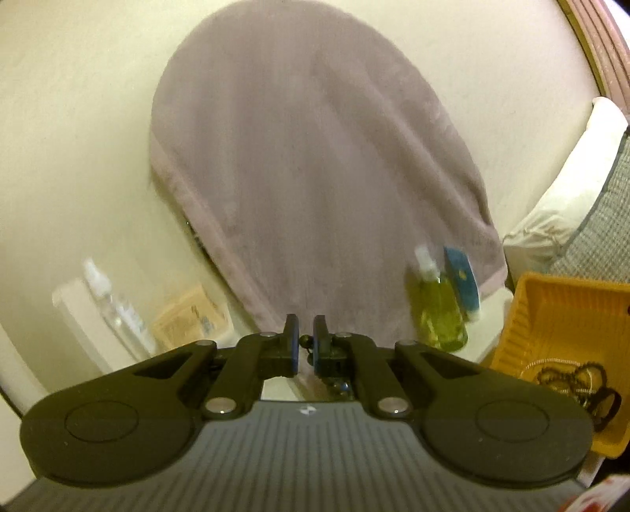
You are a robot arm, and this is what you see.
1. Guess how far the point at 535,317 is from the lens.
37.2 centimeters
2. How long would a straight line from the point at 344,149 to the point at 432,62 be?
31.7 centimeters
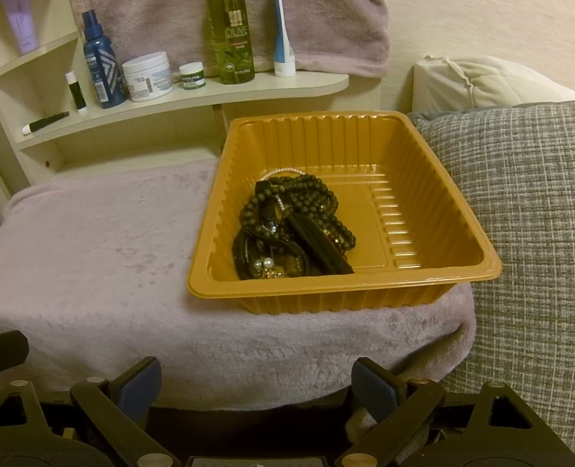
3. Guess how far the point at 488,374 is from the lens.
27.0 centimeters
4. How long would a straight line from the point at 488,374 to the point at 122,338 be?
34.5 centimeters
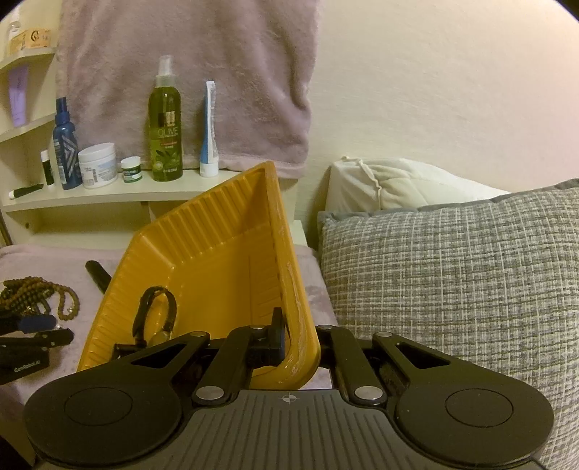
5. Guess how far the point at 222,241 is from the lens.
30.7 centimeters
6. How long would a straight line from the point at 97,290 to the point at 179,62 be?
32.8 centimeters
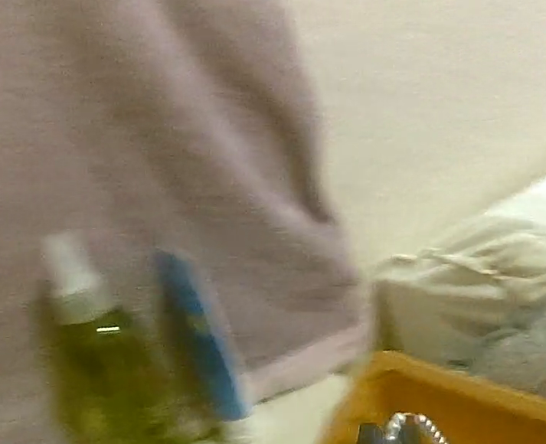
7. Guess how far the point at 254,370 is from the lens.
40.1 centimeters
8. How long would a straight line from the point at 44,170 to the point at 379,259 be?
32.5 centimeters
